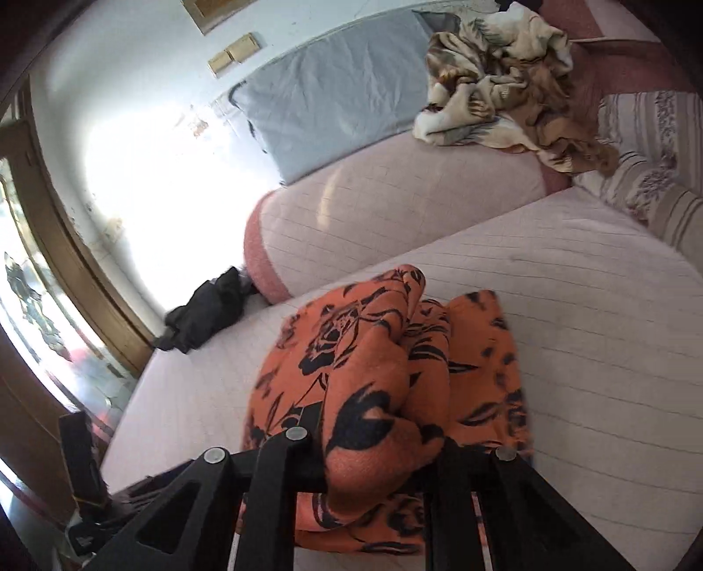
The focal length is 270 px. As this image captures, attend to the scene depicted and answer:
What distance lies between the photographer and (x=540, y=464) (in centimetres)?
14.0

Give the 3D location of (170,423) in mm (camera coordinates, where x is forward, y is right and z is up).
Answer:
(393, -355, -219)

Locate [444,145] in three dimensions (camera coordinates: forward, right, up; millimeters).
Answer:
(426, 170, 313)

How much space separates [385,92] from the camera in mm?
471

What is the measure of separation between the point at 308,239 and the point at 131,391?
3.415 feet

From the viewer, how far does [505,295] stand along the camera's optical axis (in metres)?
0.288

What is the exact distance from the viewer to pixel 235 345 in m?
0.512

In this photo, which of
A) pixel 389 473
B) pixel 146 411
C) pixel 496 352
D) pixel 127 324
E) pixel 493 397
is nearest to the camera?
pixel 389 473

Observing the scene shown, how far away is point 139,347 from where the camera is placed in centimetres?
93.2

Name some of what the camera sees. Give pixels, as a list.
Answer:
- garment (374,351)
- striped cushion (650,185)

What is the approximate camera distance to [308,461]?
0.241ft

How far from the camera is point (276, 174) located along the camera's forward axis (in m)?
0.704

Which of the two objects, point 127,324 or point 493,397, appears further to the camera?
point 127,324

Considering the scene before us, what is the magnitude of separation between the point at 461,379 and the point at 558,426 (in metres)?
0.096

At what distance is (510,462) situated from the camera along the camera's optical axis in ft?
0.201

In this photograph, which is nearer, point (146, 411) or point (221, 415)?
point (221, 415)

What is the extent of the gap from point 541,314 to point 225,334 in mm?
601

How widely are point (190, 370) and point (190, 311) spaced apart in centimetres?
15.1
